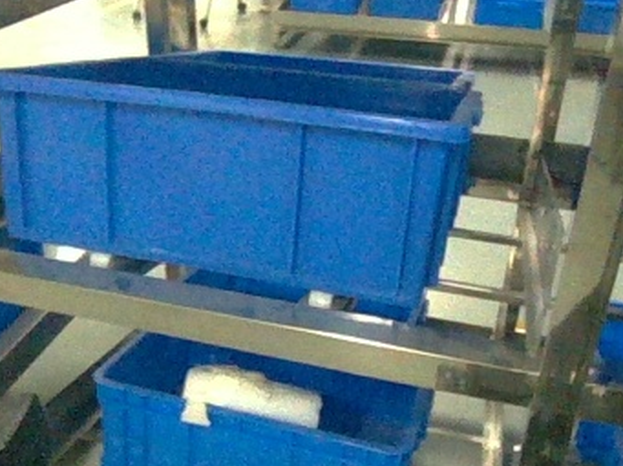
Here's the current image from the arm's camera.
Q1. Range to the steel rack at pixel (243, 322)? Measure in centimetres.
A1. 65.6

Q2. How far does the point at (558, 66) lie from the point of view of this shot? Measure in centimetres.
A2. 119.1

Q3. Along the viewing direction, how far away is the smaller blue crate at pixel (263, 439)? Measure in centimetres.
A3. 90.5

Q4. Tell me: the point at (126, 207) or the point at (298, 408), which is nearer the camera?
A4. point at (126, 207)

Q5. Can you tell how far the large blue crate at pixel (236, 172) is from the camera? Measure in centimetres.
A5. 67.0

